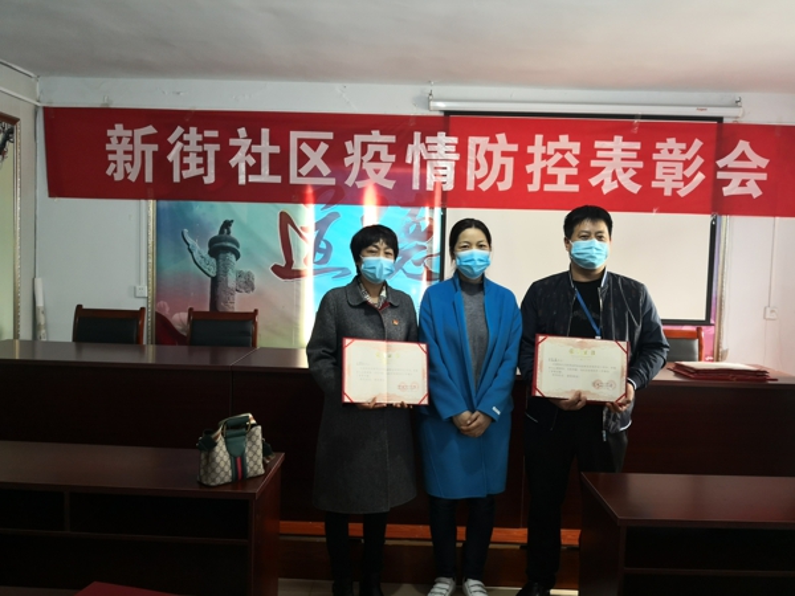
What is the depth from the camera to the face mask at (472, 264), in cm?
263.0
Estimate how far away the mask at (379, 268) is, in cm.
258.0
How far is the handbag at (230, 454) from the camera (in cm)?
196.1
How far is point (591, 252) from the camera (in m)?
2.558
